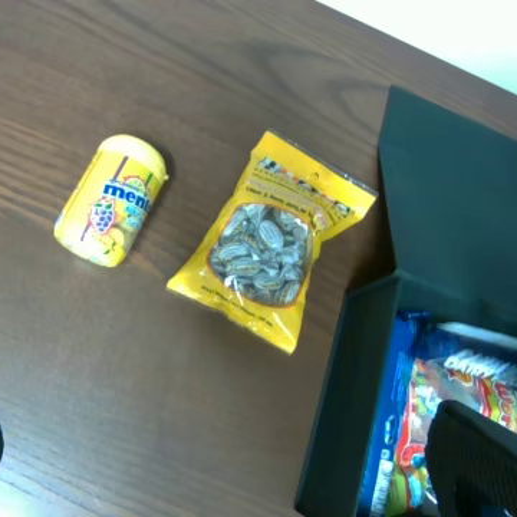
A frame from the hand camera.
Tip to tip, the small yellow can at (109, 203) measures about 9.8 centimetres.
